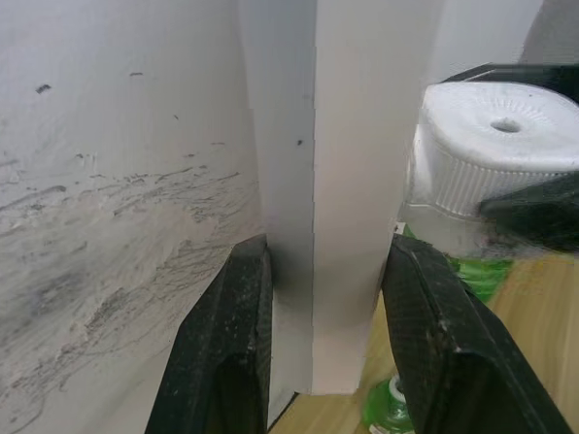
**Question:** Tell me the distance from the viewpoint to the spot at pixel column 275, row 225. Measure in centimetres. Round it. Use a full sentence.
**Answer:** In camera coordinates, the spot at pixel column 275, row 225 has a depth of 8 centimetres.

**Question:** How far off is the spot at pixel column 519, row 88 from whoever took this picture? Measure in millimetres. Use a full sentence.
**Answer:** The camera is separated from the spot at pixel column 519, row 88 by 127 millimetres.

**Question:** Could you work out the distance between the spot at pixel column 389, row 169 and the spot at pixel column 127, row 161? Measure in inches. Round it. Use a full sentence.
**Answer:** The 3D distance between the spot at pixel column 389, row 169 and the spot at pixel column 127, row 161 comes to 3 inches.

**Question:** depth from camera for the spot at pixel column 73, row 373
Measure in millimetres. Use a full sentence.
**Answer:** From the lens, the spot at pixel column 73, row 373 is about 153 millimetres away.

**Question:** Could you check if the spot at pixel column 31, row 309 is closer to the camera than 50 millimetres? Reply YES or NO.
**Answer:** NO

